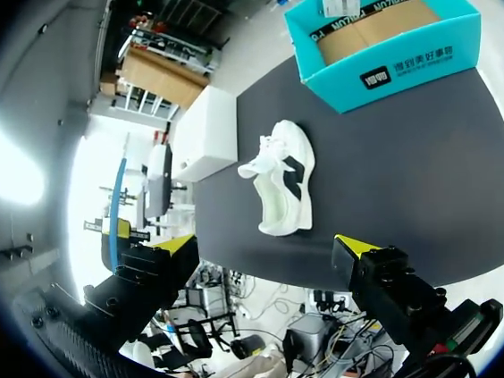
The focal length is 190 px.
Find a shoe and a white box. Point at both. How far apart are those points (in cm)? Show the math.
Shoe: at (279, 180), depth ≈ 40.0 cm
White box: at (206, 130), depth ≈ 61.9 cm
Gap in the image plane ≈ 28.2 cm
Depth gap = 61.9 - 40.0 = 21.9 cm
Distance = sqrt(gap in the image plane^2 + depth gap^2) = sqrt(28.2^2 + 21.9^2) = 35.7 cm
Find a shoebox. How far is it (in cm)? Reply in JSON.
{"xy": [399, 58], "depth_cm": 22.0}
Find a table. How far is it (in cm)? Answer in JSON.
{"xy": [409, 167], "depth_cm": 28.9}
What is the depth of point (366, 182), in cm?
35.3
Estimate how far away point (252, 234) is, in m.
0.58
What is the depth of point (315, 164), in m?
0.45
